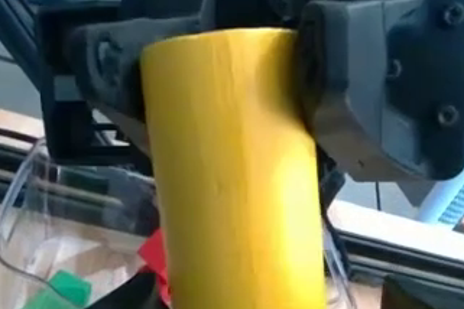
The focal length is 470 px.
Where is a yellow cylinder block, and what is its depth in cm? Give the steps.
Position in the image: (240, 197)
Endpoints: (160, 228), (318, 204)
Size in pixels = √((318 - 160)² + (228 - 204)²) = 160 px
True size ≈ 2.9 cm
Distance from the camera = focal length · true size / size in pixels = 470 · 2.9 / 160 = 8.5 cm
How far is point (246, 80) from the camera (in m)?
0.075
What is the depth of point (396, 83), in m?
0.121
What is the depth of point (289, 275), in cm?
8.2
